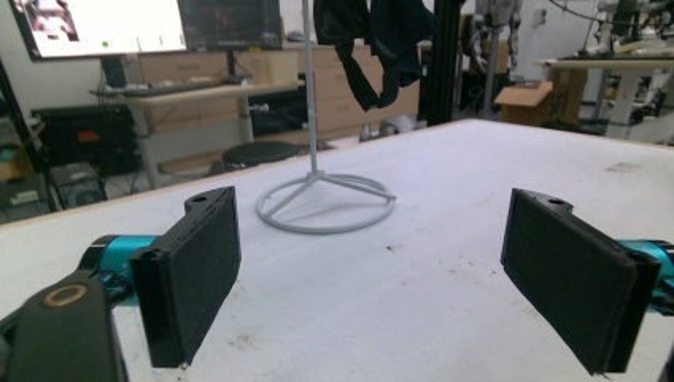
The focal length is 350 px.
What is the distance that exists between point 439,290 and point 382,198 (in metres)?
0.143

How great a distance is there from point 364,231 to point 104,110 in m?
2.596

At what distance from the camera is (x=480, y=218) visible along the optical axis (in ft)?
1.002

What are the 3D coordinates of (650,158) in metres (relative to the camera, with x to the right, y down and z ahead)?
(0.413, -0.043, 0.451)

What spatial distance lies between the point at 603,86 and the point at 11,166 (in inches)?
197.83

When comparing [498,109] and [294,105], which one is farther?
[498,109]

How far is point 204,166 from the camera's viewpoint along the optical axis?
2391 millimetres

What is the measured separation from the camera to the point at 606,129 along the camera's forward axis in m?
1.771

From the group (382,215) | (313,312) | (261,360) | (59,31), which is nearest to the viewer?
(261,360)

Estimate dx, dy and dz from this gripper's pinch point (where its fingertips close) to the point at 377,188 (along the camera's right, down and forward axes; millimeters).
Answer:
(35, -10, 266)

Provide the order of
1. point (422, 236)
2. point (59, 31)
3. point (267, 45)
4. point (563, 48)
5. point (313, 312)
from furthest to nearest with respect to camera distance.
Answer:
1. point (563, 48)
2. point (267, 45)
3. point (59, 31)
4. point (422, 236)
5. point (313, 312)

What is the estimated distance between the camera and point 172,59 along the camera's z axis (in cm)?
222.4

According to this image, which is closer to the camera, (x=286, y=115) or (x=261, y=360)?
(x=261, y=360)

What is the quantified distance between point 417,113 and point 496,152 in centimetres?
329.9

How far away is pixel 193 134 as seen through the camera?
1.820m

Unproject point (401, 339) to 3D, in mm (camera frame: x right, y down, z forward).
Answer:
(34, 78, 181)

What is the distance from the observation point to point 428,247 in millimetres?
265

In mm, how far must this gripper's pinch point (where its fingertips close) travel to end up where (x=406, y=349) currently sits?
99

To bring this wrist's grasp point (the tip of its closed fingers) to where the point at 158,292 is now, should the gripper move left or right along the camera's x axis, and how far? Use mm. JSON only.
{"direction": "left", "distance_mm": 43}

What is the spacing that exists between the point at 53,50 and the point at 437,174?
1.525 meters

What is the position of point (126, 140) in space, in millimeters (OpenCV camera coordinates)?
(-1474, -349, 2397)

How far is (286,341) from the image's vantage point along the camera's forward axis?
182 millimetres

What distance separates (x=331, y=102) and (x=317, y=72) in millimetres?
294

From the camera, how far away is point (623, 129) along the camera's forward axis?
1684mm

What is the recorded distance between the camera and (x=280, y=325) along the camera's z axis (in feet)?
0.634

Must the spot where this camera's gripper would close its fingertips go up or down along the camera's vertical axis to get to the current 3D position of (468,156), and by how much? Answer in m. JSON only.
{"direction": "up", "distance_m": 0.055}

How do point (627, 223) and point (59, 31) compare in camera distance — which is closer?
point (627, 223)
